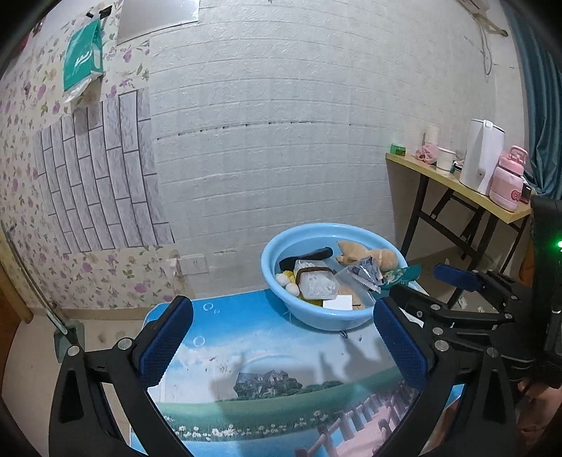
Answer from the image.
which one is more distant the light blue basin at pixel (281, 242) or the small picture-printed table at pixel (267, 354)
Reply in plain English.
The light blue basin is farther.
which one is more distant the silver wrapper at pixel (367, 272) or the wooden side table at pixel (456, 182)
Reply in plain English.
The wooden side table is farther.
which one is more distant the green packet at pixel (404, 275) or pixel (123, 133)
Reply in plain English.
Pixel (123, 133) is farther.
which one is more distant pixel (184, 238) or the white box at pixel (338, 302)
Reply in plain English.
Pixel (184, 238) is farther.
